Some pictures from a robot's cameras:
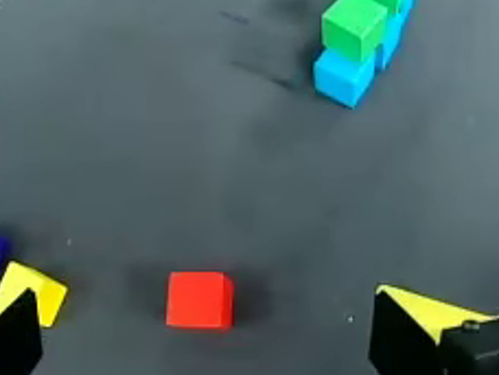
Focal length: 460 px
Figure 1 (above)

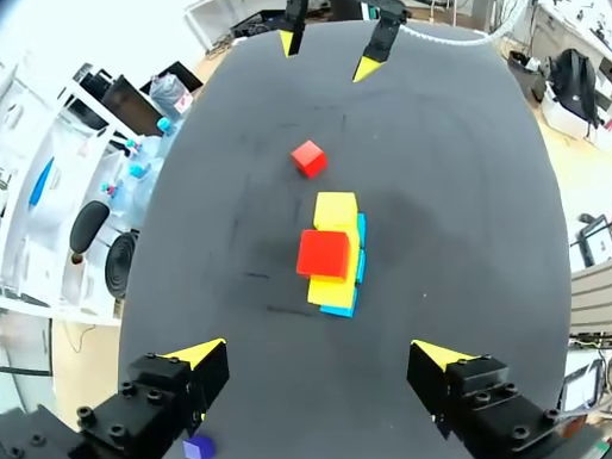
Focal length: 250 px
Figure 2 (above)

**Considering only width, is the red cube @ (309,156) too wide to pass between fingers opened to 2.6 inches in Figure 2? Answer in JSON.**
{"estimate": false}

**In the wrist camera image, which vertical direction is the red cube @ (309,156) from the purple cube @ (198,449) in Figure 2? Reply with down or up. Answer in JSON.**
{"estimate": "up"}

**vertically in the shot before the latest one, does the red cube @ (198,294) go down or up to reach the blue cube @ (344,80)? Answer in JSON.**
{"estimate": "up"}

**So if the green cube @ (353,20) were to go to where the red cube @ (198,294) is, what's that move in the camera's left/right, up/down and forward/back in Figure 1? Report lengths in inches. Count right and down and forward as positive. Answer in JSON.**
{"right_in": -4, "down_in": 6, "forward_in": -1}

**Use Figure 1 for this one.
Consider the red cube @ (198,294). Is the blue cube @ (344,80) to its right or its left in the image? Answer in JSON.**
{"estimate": "right"}

